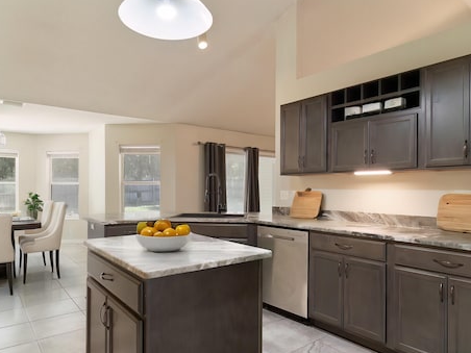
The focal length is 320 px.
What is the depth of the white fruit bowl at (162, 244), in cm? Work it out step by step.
Endpoints: (135, 237), (189, 238)
Actual size ≈ 27.4 cm
Size in pixels = √((189 - 135)² + (238 - 237)²) = 54 px
Distance from the camera = focal length × actual size / size in pixels = 320 × 27.4 / 54 = 162.4 cm
